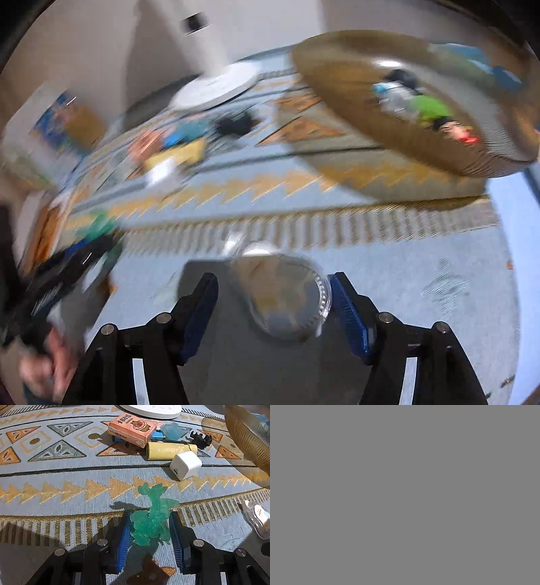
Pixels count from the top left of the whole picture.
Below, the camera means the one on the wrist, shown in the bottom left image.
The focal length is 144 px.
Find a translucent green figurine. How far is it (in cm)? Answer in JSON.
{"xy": [152, 516], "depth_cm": 10.8}
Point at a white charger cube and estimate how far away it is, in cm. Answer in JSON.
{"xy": [186, 465], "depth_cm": 16.4}
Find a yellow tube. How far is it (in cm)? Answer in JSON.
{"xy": [170, 450], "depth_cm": 19.2}
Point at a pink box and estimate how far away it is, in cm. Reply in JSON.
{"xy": [131, 428], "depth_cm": 17.5}
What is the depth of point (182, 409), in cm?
34.7
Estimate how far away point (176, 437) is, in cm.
22.4
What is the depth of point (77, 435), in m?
0.192
